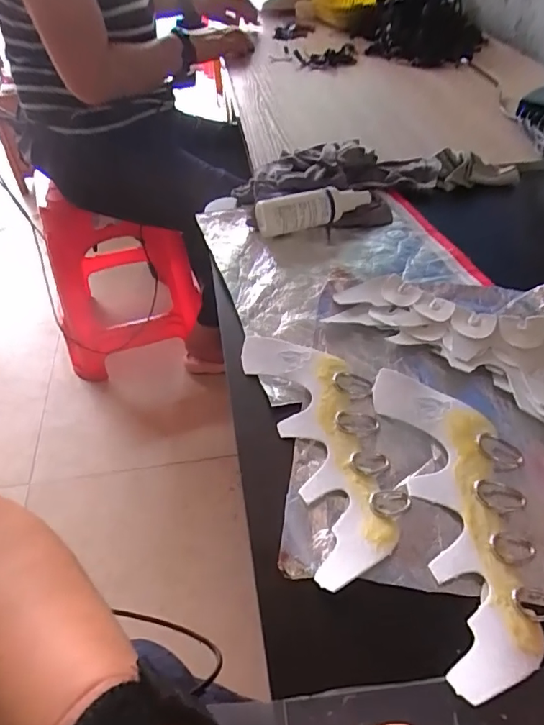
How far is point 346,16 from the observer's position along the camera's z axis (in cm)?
111.6

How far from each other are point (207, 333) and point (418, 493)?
1.102 meters

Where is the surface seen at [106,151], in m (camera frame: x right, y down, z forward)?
(-0.326, -0.417, 1.001)

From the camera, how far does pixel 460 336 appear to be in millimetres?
426

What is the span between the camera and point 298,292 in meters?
0.494

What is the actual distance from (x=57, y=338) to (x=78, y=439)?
1.193ft

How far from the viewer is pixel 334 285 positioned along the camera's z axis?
1.604ft

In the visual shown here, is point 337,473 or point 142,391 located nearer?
point 337,473

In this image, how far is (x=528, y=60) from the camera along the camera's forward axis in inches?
43.16

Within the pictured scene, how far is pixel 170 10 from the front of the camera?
117.9cm

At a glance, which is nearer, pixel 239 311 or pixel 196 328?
pixel 239 311

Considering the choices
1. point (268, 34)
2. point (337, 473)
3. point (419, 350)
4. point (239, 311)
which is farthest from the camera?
point (268, 34)

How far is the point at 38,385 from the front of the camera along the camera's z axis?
1364mm

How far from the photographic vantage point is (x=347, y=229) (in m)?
0.575

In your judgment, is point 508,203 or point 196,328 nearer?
point 508,203

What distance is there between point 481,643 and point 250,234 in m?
0.442

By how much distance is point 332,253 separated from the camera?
1.768 feet

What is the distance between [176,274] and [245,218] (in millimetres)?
788

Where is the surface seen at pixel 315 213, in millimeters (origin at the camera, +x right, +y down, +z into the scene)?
(47, -162, 552)

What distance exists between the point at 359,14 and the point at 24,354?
4.079 feet

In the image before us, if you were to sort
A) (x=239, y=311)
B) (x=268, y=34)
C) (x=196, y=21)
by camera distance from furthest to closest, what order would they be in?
(x=268, y=34) > (x=196, y=21) > (x=239, y=311)

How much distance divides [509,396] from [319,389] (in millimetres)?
146

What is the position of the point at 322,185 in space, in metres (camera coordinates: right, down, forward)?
(0.057, -0.200, 0.575)
